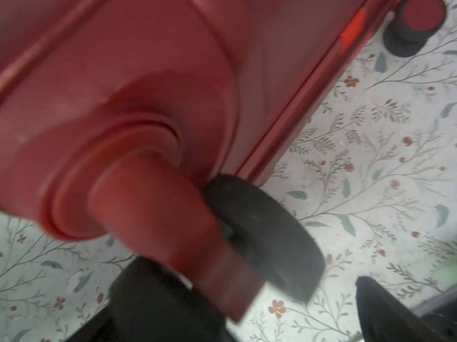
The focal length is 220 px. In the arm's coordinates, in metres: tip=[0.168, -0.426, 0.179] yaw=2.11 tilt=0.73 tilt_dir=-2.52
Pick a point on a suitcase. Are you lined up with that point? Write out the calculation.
Suitcase: pixel (116, 59)
Going straight down, the gripper lands at: (259, 288)
Error right in the picture ≈ -0.027 m
Error up in the picture ≈ 0.059 m
Picture right, in the arm's axes = (cos(yaw), sin(yaw)) = (cos(2.11), sin(2.11)) = (-0.513, 0.858)
Picture up, in the arm's axes = (-sin(yaw), cos(yaw)) = (-0.858, -0.513)
Move = error right × picture right + error up × picture up = -0.027 × (-0.513, 0.858) + 0.059 × (-0.858, -0.513) = (-0.037, -0.053) m
Target = tip + move = (0.168, -0.426) + (-0.037, -0.053) = (0.131, -0.479) m
Length of the move = √((-0.037)² + (-0.053)²) = 0.065 m
Lined up (within 0.02 m)? 0.065 ≥ 0.02, so no
